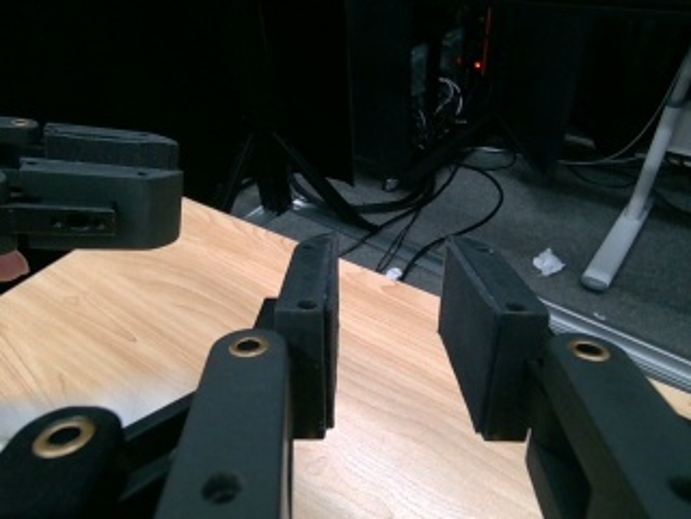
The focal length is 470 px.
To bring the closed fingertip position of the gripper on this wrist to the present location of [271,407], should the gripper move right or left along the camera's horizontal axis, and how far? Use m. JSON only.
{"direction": "left", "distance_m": 0.020}

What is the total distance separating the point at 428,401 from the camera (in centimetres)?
33.7

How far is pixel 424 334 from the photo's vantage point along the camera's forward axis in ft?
1.26

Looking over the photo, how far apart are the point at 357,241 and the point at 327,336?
1.40 m

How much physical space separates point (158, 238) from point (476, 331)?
0.10 m

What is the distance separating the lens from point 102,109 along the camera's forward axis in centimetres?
110.9

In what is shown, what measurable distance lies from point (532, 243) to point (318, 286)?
56.63 inches

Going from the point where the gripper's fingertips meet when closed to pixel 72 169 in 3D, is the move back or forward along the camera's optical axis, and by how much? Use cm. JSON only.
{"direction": "forward", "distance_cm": 2.0}

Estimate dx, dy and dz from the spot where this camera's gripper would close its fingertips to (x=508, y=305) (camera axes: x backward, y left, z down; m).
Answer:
(0.039, -0.015, 0.001)

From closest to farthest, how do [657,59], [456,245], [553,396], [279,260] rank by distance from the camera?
1. [553,396]
2. [456,245]
3. [279,260]
4. [657,59]

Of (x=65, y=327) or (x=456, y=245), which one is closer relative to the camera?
(x=456, y=245)

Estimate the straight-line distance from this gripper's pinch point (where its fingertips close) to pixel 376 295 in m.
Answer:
0.31

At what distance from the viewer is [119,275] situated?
0.48 metres

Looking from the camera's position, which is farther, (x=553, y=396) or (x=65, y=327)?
(x=65, y=327)

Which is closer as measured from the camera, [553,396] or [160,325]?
[553,396]

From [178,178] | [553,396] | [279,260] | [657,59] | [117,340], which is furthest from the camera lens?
[657,59]

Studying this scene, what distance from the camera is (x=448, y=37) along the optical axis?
1.63 meters

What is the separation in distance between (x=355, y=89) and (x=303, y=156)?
261 mm

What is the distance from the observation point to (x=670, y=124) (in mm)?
1209

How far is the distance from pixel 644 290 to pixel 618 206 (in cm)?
40.4

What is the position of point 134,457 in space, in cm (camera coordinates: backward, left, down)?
(-6.2, 2.8, 2.6)

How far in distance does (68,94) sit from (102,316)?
0.82 metres

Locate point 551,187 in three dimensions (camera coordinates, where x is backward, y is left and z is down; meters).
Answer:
(-1.625, -0.722, -0.253)

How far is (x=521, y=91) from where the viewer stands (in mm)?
1572

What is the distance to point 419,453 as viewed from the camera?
308 millimetres

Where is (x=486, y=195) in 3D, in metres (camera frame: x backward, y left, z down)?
(-1.624, -0.493, -0.222)

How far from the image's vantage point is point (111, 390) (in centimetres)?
37.4
